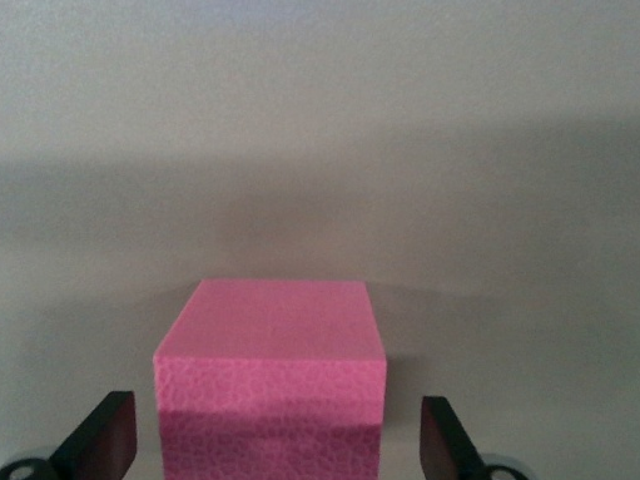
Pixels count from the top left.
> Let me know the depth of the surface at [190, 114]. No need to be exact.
Around 15 cm
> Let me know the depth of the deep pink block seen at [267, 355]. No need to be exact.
Around 12 cm
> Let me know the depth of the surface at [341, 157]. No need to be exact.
Around 16 cm
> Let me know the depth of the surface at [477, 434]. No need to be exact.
Around 20 cm
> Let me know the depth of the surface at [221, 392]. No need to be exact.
Around 12 cm
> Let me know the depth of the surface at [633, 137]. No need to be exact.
Around 16 cm
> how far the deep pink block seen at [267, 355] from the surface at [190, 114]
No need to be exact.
Around 8 cm
